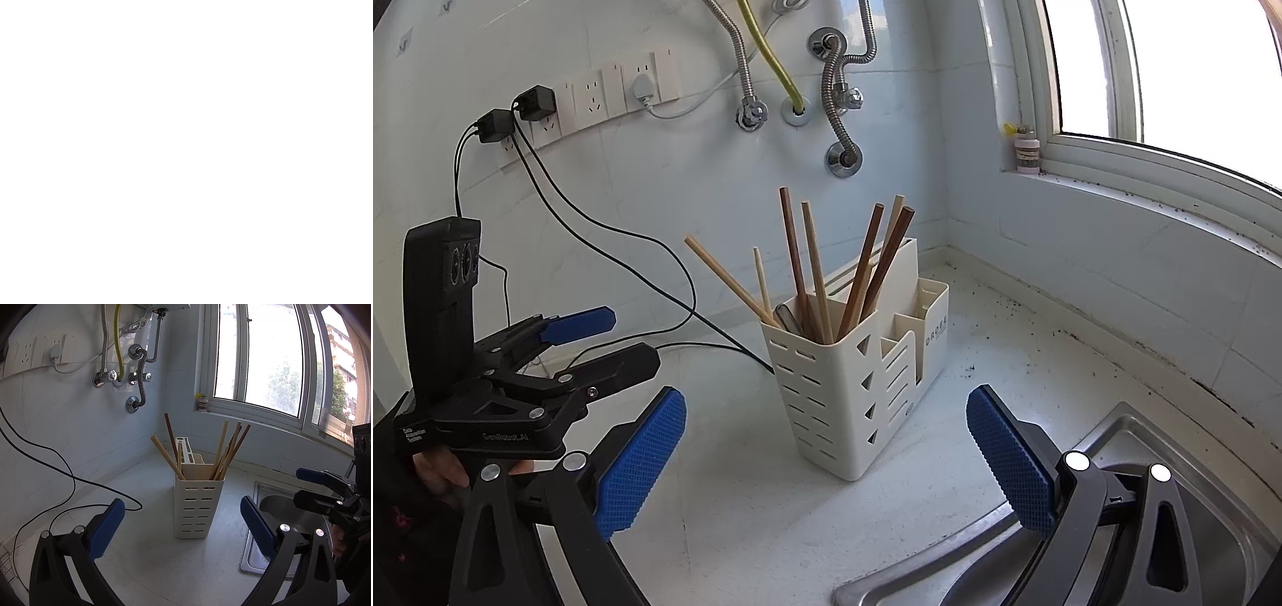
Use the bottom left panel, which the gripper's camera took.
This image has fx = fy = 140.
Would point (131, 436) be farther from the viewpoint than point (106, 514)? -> yes
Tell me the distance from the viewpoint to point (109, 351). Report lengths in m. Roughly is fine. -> around 0.29 metres
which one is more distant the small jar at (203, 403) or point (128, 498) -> the small jar at (203, 403)
